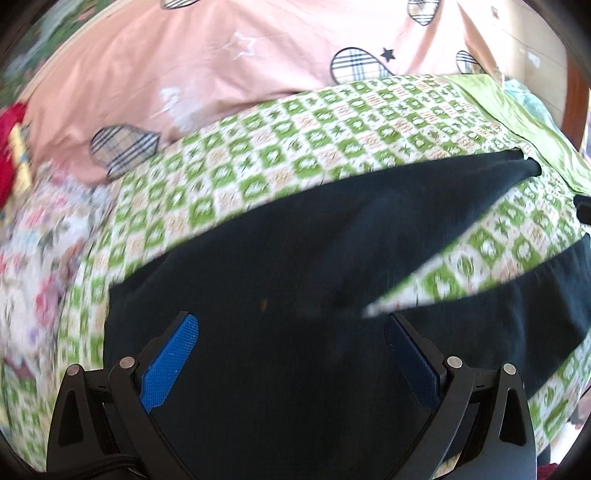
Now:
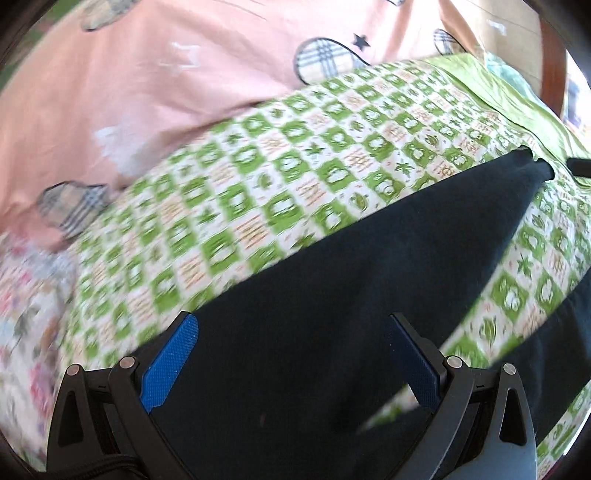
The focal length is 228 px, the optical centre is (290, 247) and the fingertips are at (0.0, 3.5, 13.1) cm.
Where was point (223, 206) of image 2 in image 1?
[261, 158]
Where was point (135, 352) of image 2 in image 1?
[162, 256]
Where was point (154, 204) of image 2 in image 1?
[202, 152]
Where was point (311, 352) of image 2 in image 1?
[313, 249]
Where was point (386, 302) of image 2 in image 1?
[377, 228]
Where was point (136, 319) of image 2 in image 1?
[169, 232]
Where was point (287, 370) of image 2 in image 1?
[292, 261]
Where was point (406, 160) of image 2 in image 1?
[408, 146]
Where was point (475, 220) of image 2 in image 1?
[457, 186]
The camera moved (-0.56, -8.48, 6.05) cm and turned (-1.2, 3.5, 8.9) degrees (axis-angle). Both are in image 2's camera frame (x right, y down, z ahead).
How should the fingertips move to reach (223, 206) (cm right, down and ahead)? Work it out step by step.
In image 1: (261, 158)
Lens distortion: too large to triangulate
Estimated depth ~ 26.4 cm
Right of the camera ~ -8.1 cm
Down from the camera ~ -5.0 cm
From the fingertips = (right, down, depth) - fingertips = (-8.1, -5.0, 26.4) - (0.0, 3.5, 13.1) = (-8.1, -8.5, 13.3) cm
Between the fingers? no
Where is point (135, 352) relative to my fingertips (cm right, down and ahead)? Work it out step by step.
In image 1: (162, 256)
Lens distortion: too large to triangulate
Estimated depth ~ 19.9 cm
Right of the camera ~ -18.1 cm
Down from the camera ~ 12.2 cm
From the fingertips = (right, down, depth) - fingertips = (-18.1, 12.2, 19.9) - (0.0, 3.5, 13.1) = (-18.1, 8.7, 6.8) cm
Between the fingers? no
